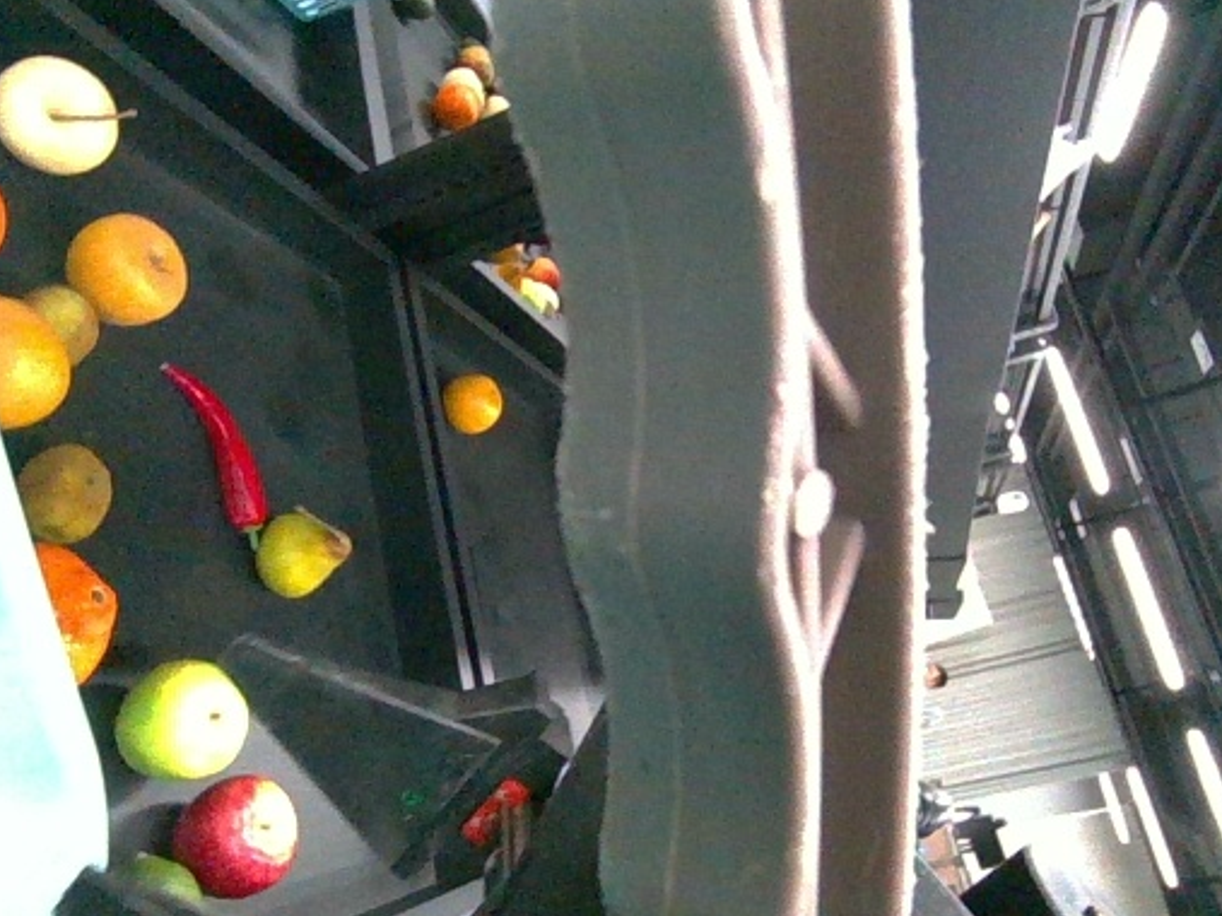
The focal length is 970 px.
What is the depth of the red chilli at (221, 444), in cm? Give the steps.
Actual span: about 12.6 cm
Edges: (190, 374), (258, 528)
Apparent span = sqrt((258 - 190)^2 + (528 - 374)^2) = 168 px
Depth = focal length * actual span / apparent span = 970 * 12.6 / 168 = 72.8 cm
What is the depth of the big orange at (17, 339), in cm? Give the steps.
Actual span: about 7.4 cm
Edges: (5, 296), (41, 417)
Apparent span = sqrt((41 - 5)^2 + (417 - 296)^2) = 126 px
Depth = focal length * actual span / apparent span = 970 * 7.4 / 126 = 57.0 cm
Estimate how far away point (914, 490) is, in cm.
6.4
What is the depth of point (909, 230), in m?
0.062
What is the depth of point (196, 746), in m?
0.570
